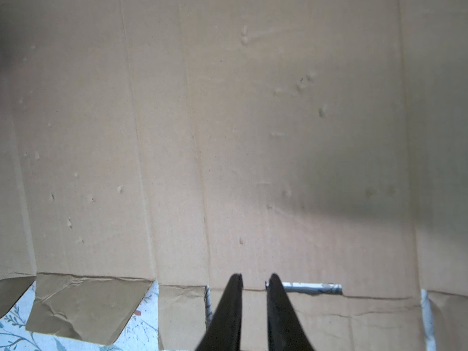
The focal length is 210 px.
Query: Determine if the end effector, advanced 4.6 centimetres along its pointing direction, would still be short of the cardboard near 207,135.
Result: yes
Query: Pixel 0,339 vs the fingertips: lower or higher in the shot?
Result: lower
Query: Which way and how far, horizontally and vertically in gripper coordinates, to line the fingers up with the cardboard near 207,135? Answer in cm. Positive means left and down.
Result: 3.6, -3.4
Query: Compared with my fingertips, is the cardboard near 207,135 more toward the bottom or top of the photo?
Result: top
